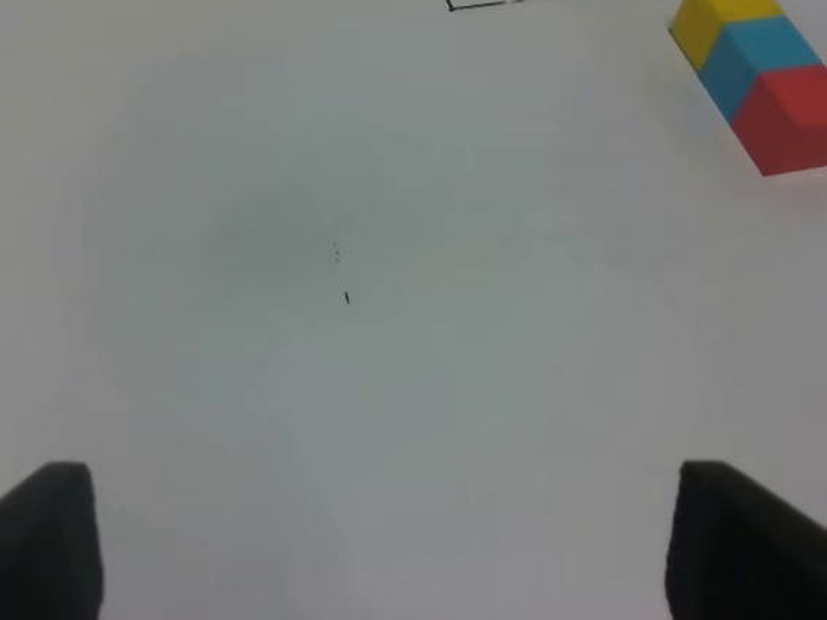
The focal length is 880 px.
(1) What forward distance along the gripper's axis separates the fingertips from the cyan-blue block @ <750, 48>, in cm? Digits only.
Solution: 37.2
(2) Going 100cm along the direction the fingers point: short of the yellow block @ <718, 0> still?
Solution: No.
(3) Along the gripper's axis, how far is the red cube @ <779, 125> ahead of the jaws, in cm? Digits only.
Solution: 34.1
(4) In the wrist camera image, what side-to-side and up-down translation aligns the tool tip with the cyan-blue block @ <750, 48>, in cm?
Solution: right by 19.8 / up by 0.3
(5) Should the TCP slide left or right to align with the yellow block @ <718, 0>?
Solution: right
